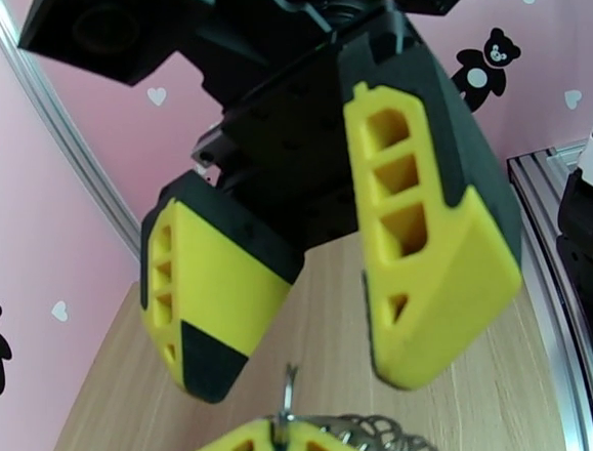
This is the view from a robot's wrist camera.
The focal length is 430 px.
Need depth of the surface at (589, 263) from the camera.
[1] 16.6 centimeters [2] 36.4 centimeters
[2] 36.4 centimeters
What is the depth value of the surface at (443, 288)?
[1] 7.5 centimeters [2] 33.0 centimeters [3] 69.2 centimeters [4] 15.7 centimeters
[1] 7.5 centimeters
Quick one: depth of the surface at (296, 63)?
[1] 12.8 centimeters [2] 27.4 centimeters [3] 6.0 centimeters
[1] 12.8 centimeters
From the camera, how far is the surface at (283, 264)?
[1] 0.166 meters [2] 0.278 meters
[1] 0.166 meters
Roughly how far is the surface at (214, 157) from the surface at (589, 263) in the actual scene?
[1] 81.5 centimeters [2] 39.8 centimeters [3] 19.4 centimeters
[2] 39.8 centimeters
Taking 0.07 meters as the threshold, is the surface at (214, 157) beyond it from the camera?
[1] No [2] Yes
[2] Yes
